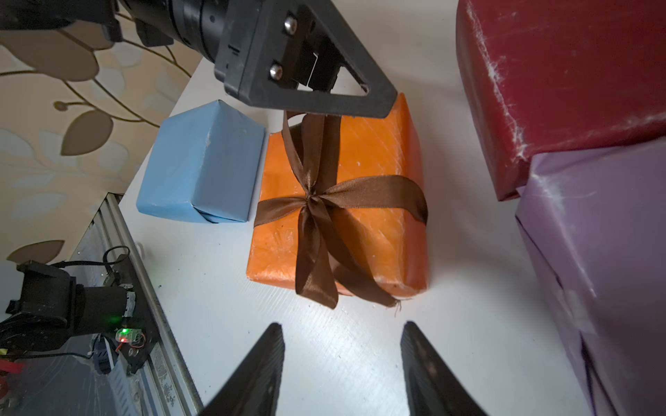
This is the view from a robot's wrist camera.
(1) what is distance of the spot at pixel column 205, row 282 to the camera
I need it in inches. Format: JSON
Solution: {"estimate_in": 13.0}
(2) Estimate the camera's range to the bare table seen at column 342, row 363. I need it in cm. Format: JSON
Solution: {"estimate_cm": 21.6}
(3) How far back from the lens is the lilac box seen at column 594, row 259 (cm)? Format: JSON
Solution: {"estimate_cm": 10.2}
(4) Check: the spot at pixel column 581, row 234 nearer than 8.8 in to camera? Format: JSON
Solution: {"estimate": true}
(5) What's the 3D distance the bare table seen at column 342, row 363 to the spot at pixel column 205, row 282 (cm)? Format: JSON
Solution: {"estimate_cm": 22.6}
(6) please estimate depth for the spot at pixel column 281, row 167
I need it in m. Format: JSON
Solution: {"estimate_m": 0.200}
